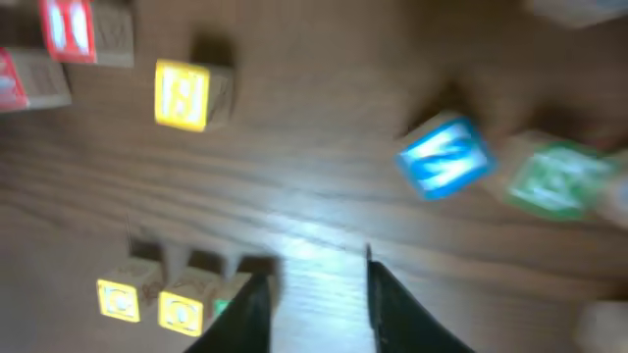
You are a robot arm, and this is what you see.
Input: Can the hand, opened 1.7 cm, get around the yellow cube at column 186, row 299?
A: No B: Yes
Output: A
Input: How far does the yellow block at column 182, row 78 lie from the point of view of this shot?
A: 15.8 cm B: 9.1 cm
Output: A
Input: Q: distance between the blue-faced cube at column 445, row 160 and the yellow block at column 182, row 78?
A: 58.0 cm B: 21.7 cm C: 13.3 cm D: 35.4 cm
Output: C
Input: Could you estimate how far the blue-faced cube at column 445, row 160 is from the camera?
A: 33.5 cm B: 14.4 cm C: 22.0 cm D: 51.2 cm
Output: B
